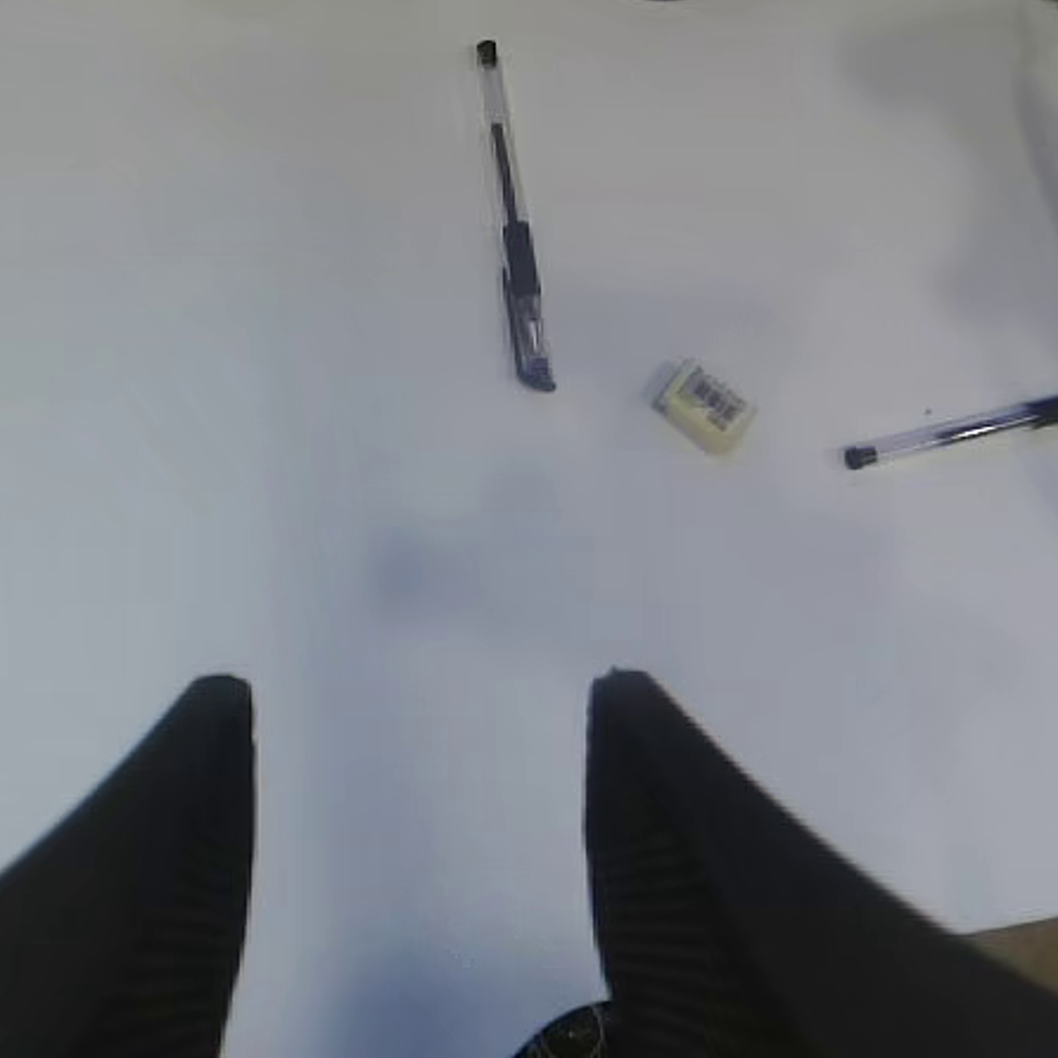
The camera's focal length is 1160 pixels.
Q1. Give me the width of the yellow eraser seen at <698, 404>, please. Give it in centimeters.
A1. Looks like 2.2cm.

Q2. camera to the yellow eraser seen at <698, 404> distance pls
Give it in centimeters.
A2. Somewhere near 42.9cm.

